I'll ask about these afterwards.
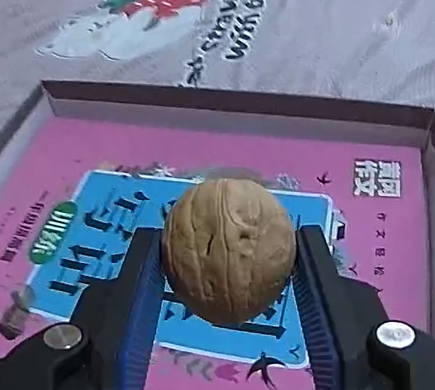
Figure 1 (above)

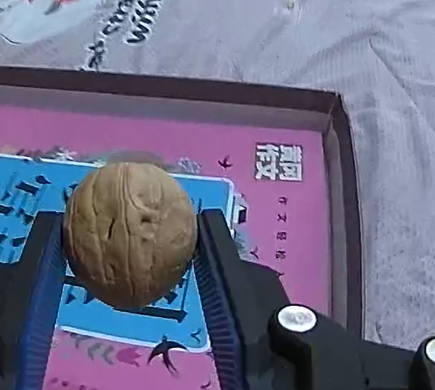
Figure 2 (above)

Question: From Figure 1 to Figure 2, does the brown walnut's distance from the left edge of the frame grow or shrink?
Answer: shrink

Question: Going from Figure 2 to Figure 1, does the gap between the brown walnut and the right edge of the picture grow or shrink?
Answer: shrink

